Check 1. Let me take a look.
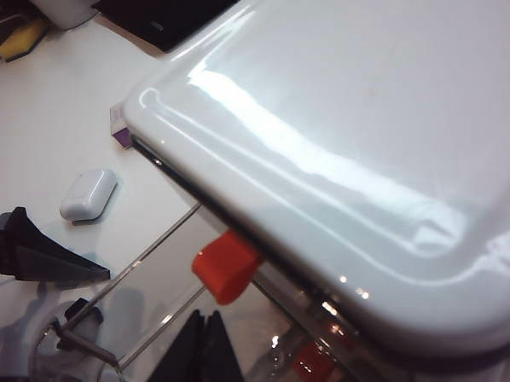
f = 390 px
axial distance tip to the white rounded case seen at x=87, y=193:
23.4 centimetres
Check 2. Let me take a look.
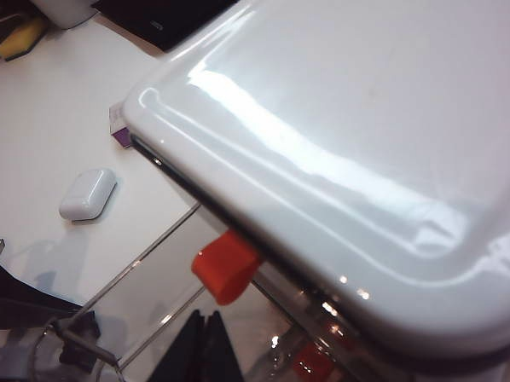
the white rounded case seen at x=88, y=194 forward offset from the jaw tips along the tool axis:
23.2 centimetres
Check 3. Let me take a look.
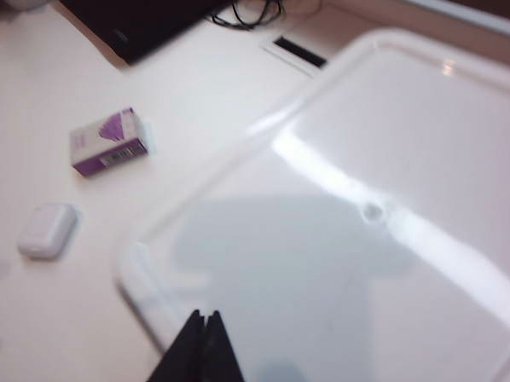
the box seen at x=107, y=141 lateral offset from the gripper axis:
left 14.1 centimetres
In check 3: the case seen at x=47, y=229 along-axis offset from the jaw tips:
21.7 centimetres
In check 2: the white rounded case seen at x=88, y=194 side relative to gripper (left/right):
left
